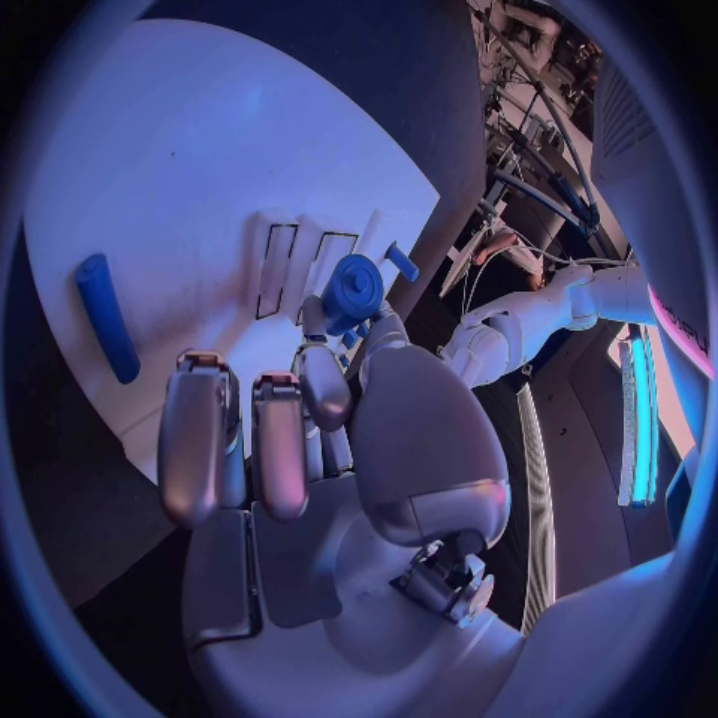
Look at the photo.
### Any idea how far the spot at [425, 171] is from the spot at [501, 424]?
1: 9263 mm
2: 18520 mm
3: 4633 mm
4: 2317 mm
4

### What's the camera's distance to the spot at [319, 265]?
1: 209 mm
2: 137 mm
3: 318 mm
2

### the depth at the spot at [189, 268]?
1: 271 mm
2: 76 mm
3: 144 mm
2

### Depth of the spot at [501, 424] from the viewer?
1: 1780 mm
2: 8031 mm
3: 3781 mm
1

### What's the distance to the spot at [250, 189] from the camera position?
1: 78 mm
2: 145 mm
3: 268 mm
4: 42 mm
1

### Depth of the spot at [240, 298] from the viewer?
1: 117 mm
2: 166 mm
1

